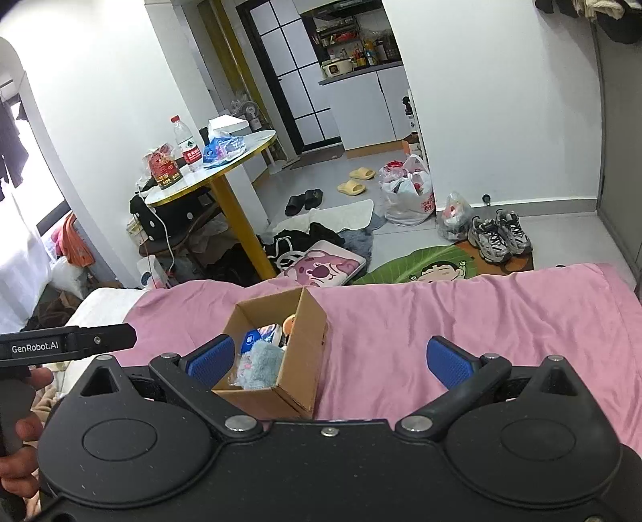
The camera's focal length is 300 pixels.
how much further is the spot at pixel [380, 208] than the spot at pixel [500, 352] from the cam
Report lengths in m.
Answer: 1.3
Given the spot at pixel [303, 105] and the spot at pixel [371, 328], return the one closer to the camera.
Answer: spot at pixel [371, 328]
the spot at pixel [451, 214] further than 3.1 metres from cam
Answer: nope
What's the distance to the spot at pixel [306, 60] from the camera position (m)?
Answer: 2.5
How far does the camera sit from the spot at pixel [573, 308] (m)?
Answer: 0.3
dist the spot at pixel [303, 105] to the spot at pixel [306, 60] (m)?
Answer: 0.5
